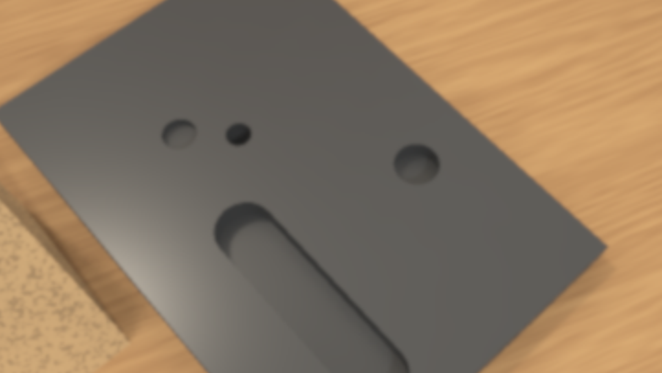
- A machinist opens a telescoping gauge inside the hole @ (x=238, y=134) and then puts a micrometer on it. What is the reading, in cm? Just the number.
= 1.0
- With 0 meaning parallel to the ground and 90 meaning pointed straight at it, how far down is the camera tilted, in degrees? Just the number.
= 63
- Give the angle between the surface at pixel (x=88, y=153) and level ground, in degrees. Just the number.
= 0
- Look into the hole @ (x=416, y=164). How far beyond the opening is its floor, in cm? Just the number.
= 0.8
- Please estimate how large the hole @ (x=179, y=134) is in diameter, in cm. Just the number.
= 1.3
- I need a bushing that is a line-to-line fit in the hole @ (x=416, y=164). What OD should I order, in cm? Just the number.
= 1.7
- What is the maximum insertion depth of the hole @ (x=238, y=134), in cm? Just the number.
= 1.0
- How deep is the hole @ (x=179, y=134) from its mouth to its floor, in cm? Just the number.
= 0.4
